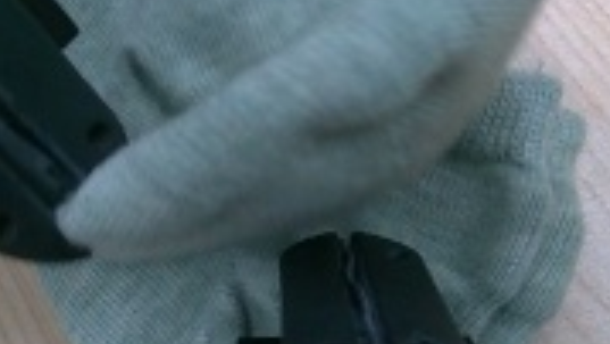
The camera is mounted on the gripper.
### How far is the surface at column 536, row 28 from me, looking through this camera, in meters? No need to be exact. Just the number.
0.13

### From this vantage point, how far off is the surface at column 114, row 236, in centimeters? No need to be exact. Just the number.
8

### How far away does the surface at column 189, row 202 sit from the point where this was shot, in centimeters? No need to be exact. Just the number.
7

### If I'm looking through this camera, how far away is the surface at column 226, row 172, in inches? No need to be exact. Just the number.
3

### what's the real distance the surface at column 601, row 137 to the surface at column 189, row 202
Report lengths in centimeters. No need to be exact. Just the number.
8

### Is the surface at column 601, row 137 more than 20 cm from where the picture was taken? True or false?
false

